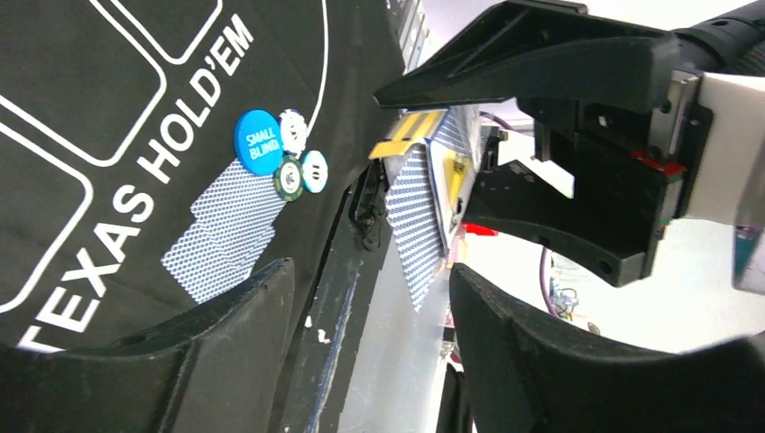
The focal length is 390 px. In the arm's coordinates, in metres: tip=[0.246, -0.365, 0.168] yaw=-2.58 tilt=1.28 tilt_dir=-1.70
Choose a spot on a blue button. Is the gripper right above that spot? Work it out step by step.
Blue button: pixel (259, 146)
Spot straight below the gripper: (122, 246)
Gap right in the picture ≈ 0.102 m
Gap up in the picture ≈ 0.068 m
Picture right, in the arm's axes = (cos(yaw), sin(yaw)) = (cos(-2.58), sin(-2.58)) = (-0.846, -0.533)
Picture up, in the arm's axes = (-sin(yaw), cos(yaw)) = (0.533, -0.846)
Move = gap right × picture right + gap up × picture up = 0.102 × (-0.846, -0.533) + 0.068 × (0.533, -0.846) = (-0.050, -0.112) m
Goal = tip + move = (0.246, -0.365) + (-0.050, -0.112) = (0.196, -0.477) m
Distance to move = √((-0.050)² + (-0.112)²) = 0.123 m
Lined up (within 0.02 m)? 0.123 ≥ 0.02, so no
